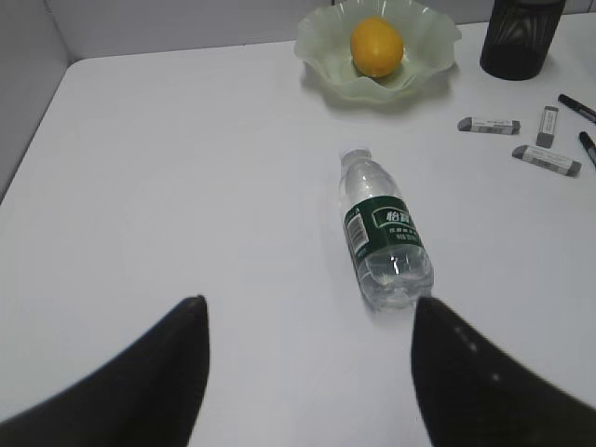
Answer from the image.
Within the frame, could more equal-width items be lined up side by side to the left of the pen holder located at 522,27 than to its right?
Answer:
Yes
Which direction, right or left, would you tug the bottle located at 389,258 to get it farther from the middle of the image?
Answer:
Right
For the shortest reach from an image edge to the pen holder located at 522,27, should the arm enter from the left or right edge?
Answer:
Right
